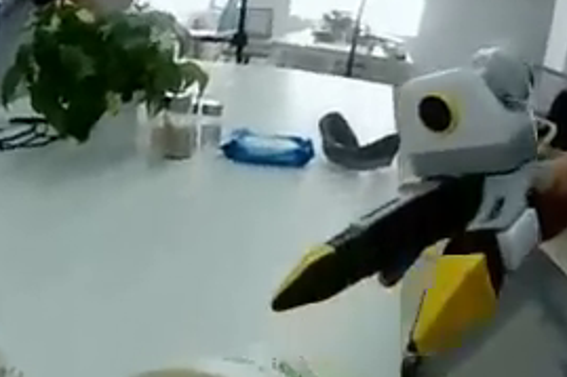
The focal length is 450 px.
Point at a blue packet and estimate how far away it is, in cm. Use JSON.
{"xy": [247, 148], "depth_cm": 83.6}
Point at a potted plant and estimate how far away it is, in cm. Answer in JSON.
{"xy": [83, 66], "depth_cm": 62.7}
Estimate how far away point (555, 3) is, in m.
4.253
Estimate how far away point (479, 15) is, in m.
4.592
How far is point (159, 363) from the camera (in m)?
0.392
